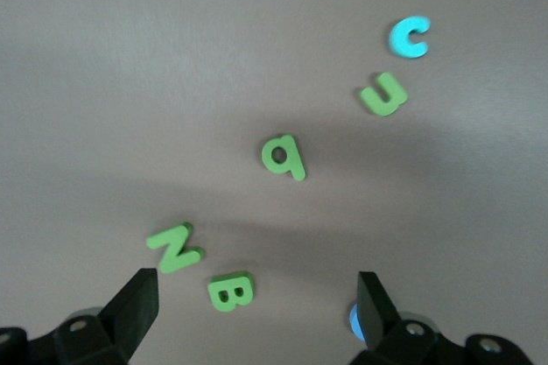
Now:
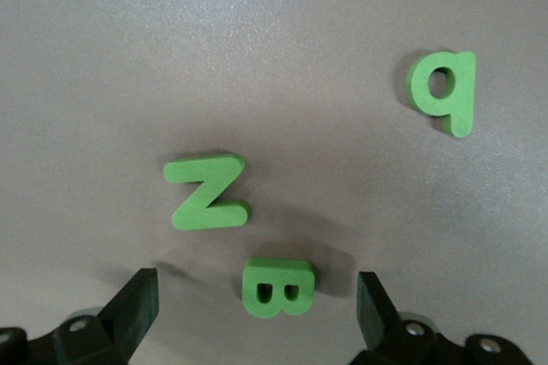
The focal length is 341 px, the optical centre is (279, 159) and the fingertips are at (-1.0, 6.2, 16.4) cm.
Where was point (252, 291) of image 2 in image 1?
[216, 297]
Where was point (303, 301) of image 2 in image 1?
[247, 295]
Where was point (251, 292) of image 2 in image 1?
[216, 297]
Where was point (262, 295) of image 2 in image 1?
[222, 298]
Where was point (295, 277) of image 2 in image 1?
[239, 282]
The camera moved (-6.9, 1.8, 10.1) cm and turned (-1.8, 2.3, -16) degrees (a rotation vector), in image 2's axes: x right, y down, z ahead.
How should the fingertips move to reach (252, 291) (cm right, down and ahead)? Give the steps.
Match in image 1: (216, 297)
Lens distortion: small
Corrected for the turn = (216, 297) rotated by (1.8, -2.3, 16) degrees = (168, 262)
Disparity in x = 168 - 252 = -84 px
Pixels from centre = 168 - 279 = -111 px
Depth = (focal length * move right - pixels from centre * move ahead) / disparity = (341 * (-6.9) - (-111) * 10.1) / (-84) = (-2352.9 - (-1121.1)) / (-84) = -1231.8 / (-84) = 14.7 cm
Right of the camera = (x - centre x) * depth / focal length = (252 - 279) * 14.7 / 341 = -1.2 cm
Down from the camera = (y - centre y) * depth / focal length = (291 - 159) * 14.7 / 341 = 5.7 cm
Offset = (right, down, depth) - fingertips = (-1.2, 5.7, 14.7) - (-1.0, 6.2, 16.4) = (-0.2, -0.5, -1.7) cm
Between the fingers? yes
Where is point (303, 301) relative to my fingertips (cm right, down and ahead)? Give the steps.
Match in image 1: (247, 295)
Lens distortion: small
Corrected for the turn = (247, 295) rotated by (1.8, -2.3, 16) degrees = (199, 268)
Disparity in x = 199 - 303 = -104 px
Pixels from centre = 199 - 279 = -80 px
Depth = (focal length * move right - pixels from centre * move ahead) / disparity = (341 * (-6.9) - (-80) * 10.1) / (-104) = (-2352.9 - (-808)) / (-104) = -1544.9 / (-104) = 14.9 cm
Right of the camera = (x - centre x) * depth / focal length = (303 - 279) * 14.9 / 341 = 1.0 cm
Down from the camera = (y - centre y) * depth / focal length = (301 - 159) * 14.9 / 341 = 6.2 cm
Offset = (right, down, depth) - fingertips = (1.0, 6.2, 14.9) - (-1.0, 6.2, 16.4) = (2.0, 0.0, -1.5) cm
Between the fingers? maybe
